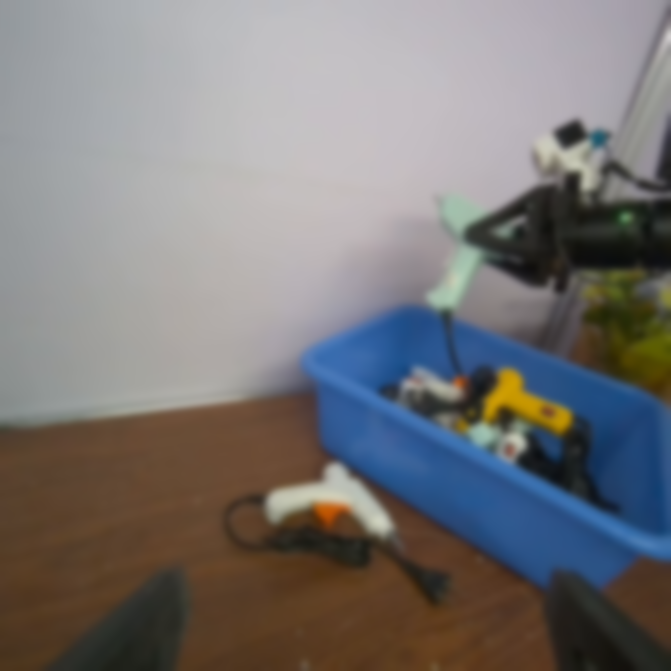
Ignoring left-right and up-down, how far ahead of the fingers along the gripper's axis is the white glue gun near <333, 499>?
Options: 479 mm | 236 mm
236 mm
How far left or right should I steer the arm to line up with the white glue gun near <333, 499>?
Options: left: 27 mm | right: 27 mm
left: 27 mm
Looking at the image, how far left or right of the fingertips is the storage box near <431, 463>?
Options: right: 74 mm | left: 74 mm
right: 74 mm
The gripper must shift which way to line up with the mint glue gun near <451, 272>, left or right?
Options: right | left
right
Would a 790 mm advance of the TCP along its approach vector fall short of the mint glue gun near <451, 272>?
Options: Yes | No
No
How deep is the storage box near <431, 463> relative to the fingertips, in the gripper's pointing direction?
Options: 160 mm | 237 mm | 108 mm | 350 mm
237 mm
